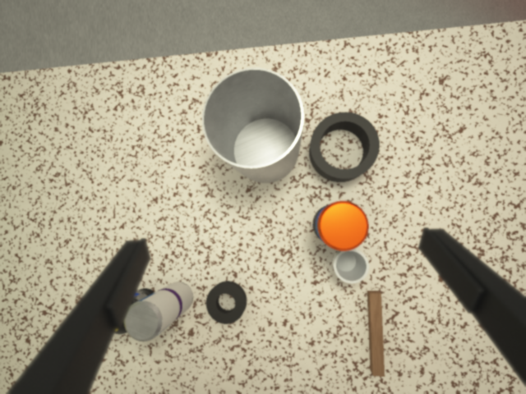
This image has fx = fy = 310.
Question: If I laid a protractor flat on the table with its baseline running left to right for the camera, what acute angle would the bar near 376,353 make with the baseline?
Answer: 89 degrees

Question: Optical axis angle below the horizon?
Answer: 83 degrees

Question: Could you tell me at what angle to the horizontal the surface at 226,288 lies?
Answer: 1 degree

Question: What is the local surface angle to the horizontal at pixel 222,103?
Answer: 90 degrees

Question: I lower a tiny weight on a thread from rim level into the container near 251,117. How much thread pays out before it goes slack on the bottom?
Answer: 17.2 cm

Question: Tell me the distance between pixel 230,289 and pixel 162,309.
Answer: 12.6 cm

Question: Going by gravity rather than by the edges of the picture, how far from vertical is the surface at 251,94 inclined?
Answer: 1 degree

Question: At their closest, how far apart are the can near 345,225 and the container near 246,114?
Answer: 7.7 cm

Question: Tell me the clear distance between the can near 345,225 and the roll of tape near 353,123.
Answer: 3.9 cm

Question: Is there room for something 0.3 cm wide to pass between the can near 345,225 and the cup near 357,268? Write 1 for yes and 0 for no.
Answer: 1

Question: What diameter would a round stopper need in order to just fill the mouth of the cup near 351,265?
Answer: 4.4 cm

